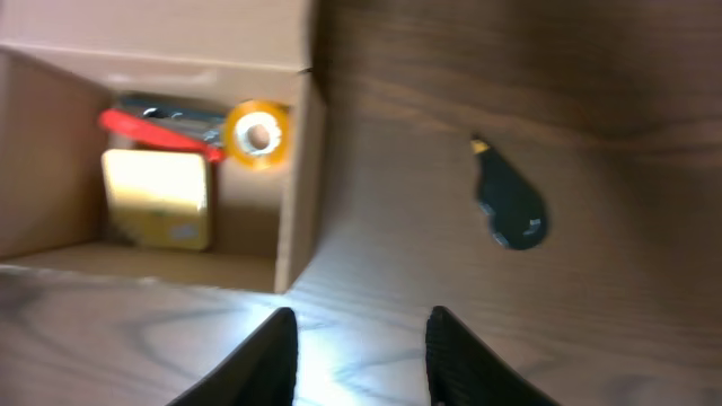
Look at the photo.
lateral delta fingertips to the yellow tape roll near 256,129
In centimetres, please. 8.5 cm to the left.
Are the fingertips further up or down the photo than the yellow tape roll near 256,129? Down.
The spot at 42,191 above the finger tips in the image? Yes.
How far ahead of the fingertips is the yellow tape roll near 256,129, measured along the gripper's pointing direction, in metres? 0.228 m.
